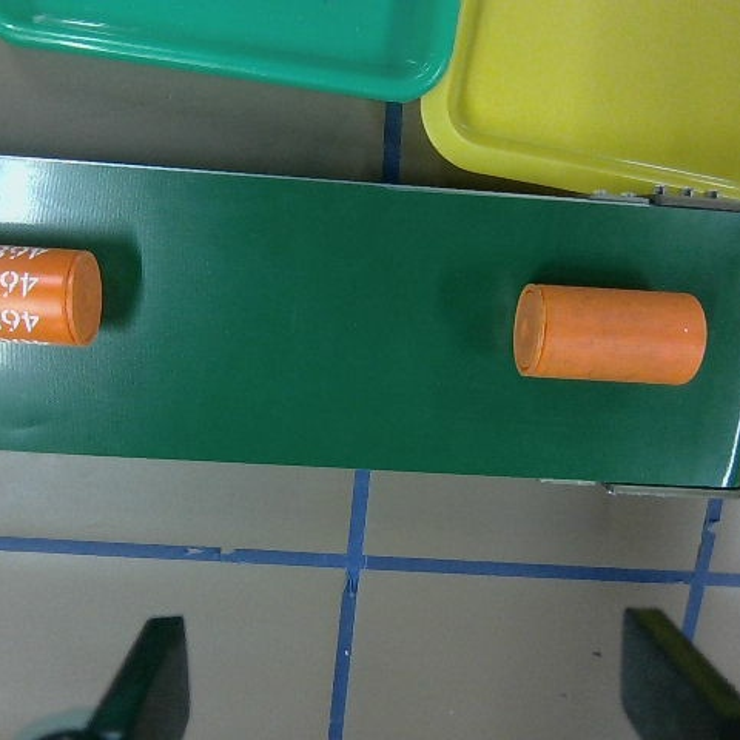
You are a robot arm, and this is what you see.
<question>Please say if the plain orange cylinder at (615,335) is on the left or right of the tool.</question>
<answer>Right, judging by the image.</answer>
<question>How far must I push the gripper forward so the fingertips line up with the plain orange cylinder at (615,335)? Roughly is fine.</question>
<answer>188 mm along the approach axis.</answer>
<question>Using the camera on my hand, how far up or down is the plain orange cylinder at (615,335) from where I point? Roughly is fine.</question>
<answer>54 mm up relative to the gripper axis.</answer>
